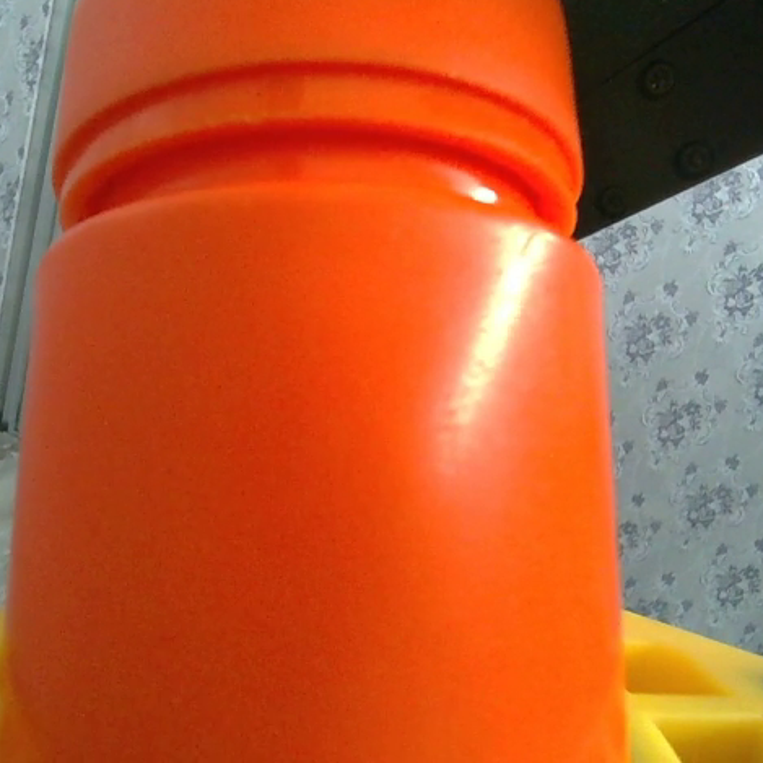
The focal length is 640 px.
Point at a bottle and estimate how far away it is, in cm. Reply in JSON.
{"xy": [316, 506], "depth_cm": 4.6}
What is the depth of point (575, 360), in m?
0.055
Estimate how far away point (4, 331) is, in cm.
68.0
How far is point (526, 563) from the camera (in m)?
0.049
